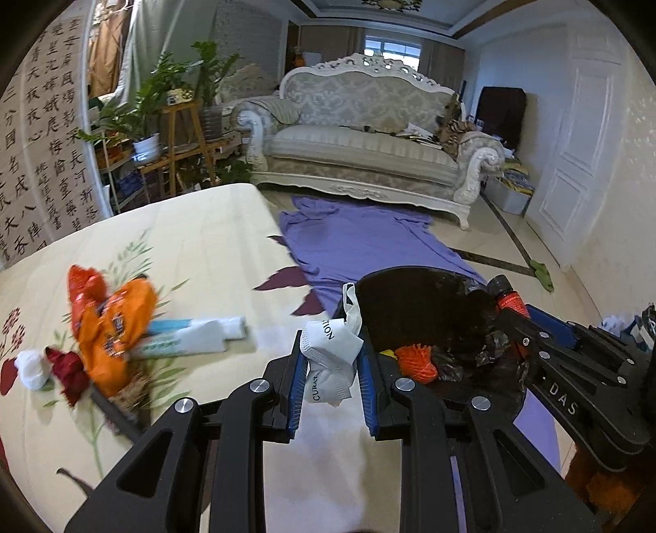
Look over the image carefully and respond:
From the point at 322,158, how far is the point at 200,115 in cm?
80.2

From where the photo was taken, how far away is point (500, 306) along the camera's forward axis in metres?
0.16

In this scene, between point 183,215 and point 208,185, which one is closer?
point 183,215

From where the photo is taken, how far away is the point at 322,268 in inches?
46.42

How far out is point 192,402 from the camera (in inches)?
2.55

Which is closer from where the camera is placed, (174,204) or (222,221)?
(222,221)

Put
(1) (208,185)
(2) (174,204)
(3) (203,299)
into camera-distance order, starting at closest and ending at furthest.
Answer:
1. (3) (203,299)
2. (2) (174,204)
3. (1) (208,185)

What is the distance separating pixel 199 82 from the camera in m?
0.92

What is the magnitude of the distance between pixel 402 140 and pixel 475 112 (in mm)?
3061

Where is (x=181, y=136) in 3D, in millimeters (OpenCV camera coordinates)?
(-818, -759, 1038)

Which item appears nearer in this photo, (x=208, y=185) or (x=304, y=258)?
(x=304, y=258)

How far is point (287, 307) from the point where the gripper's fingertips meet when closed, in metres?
0.08

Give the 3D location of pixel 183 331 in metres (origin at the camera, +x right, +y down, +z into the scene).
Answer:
(-0.107, 0.040, 0.156)

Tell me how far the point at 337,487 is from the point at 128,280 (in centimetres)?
27.3

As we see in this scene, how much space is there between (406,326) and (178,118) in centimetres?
141.1

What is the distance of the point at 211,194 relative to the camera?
354 millimetres

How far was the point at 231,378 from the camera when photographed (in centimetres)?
15.4

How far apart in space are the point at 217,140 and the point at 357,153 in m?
0.85

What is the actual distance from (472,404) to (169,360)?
0.19 m

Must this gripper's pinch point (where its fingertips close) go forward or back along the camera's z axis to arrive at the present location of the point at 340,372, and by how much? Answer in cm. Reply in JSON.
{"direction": "back", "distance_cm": 2.5}

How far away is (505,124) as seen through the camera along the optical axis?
2.15m

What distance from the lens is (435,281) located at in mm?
368

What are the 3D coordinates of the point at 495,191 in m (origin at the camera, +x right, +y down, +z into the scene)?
(1.747, -0.904, 2.165)

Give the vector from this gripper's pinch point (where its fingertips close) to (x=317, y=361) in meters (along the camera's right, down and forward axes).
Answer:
(-0.006, 0.001, -0.028)

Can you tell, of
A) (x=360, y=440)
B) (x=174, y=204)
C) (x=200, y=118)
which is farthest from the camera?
(x=200, y=118)

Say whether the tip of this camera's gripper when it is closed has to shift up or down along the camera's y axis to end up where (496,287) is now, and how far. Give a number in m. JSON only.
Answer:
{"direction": "up", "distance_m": 0.026}

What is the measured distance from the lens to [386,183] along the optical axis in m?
1.55
